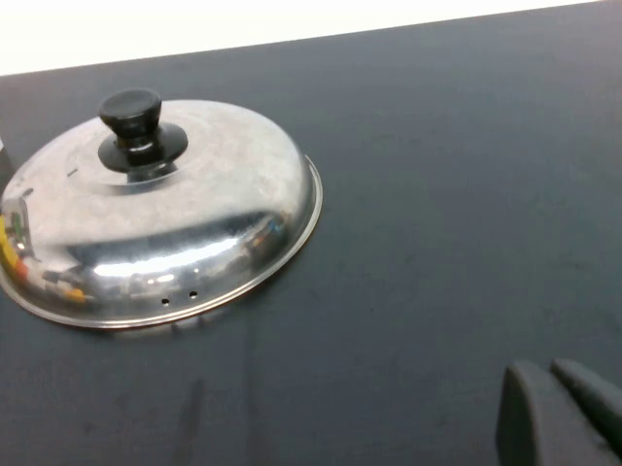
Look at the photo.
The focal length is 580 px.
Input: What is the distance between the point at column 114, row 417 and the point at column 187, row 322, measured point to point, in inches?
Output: 2.3 inches
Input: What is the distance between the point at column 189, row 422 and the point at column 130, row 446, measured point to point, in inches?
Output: 1.0 inches
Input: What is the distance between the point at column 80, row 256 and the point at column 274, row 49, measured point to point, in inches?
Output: 12.1 inches
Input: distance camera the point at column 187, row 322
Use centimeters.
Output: 29.2 centimeters
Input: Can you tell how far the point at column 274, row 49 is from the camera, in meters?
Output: 0.532 meters
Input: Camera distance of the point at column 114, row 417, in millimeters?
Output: 253 millimeters
